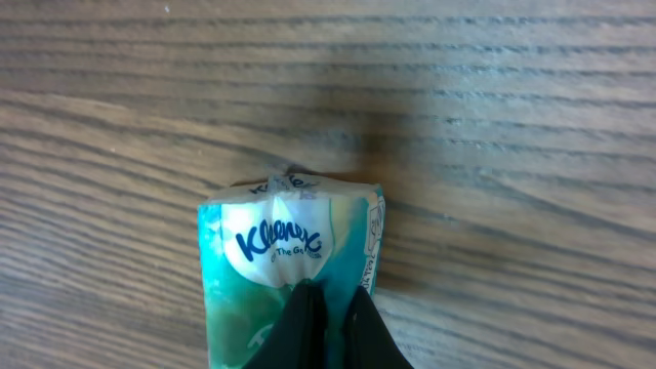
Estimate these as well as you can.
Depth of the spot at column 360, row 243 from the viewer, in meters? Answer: 0.085 m.
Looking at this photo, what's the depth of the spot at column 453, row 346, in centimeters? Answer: 10.6 cm.
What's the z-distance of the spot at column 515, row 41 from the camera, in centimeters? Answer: 9.1 cm.
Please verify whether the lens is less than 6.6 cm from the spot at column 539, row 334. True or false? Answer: False.
